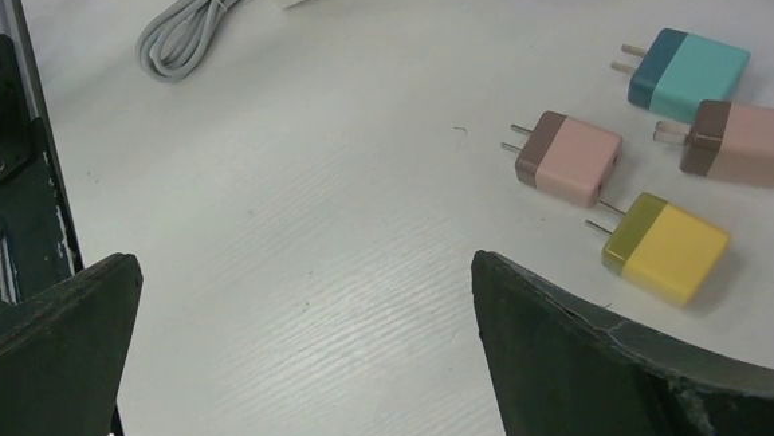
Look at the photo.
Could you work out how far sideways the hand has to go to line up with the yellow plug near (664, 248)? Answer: 17.6 cm to the right, approximately.
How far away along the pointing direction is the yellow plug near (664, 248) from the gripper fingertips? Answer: About 7.7 cm.
